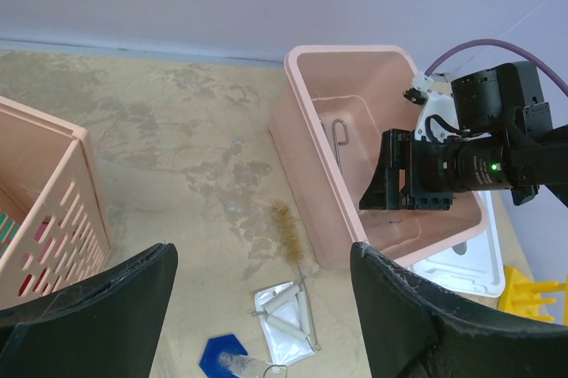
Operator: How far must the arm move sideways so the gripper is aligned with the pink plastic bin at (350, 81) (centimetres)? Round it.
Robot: It comes to 12 cm right.
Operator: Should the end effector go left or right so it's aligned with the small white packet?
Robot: Right!
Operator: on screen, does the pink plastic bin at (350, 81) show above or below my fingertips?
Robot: The pink plastic bin at (350, 81) appears above the fingertips in the image.
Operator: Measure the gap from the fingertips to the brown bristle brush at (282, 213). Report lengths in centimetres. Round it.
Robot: About 35 cm straight-line.
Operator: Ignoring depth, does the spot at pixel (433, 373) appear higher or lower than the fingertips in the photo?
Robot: The spot at pixel (433, 373) is lower in the photo.
